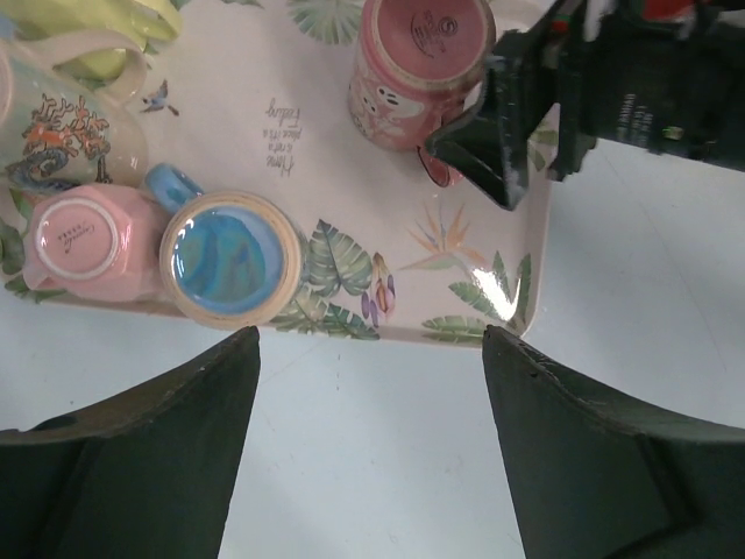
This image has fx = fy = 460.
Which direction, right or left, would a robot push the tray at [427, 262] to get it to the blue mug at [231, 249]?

left

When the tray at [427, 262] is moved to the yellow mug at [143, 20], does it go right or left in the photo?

left

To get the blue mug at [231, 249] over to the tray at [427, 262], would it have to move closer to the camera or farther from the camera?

farther

